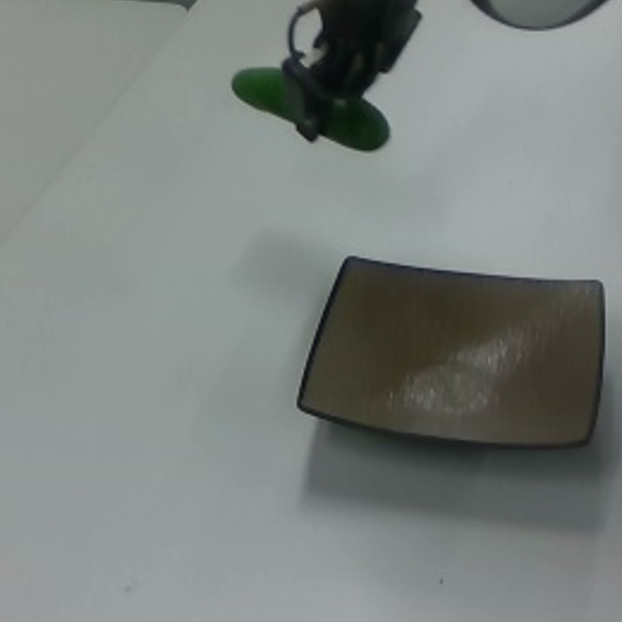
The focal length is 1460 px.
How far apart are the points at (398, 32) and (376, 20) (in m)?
0.028
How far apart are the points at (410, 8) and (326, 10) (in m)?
0.063
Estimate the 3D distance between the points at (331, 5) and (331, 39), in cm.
2.8
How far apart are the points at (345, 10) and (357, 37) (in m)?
0.024
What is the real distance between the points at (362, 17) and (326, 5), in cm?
3.3
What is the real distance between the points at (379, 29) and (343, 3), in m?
0.034
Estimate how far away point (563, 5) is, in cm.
93.3
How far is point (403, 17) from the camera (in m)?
1.097
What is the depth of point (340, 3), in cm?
109.1
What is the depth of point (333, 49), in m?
1.121
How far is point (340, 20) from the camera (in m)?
1.101
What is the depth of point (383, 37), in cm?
110.5
